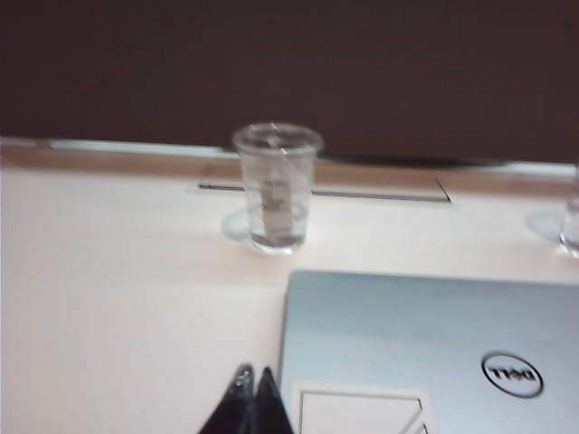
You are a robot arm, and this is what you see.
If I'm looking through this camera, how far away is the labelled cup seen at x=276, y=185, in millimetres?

415 millimetres.

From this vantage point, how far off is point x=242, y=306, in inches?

14.9 inches.

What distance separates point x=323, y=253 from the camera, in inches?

18.3 inches.

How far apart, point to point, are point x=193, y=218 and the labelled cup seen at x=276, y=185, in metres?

0.167 metres.

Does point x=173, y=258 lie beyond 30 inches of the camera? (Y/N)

N.

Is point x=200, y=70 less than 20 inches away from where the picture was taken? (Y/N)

N.

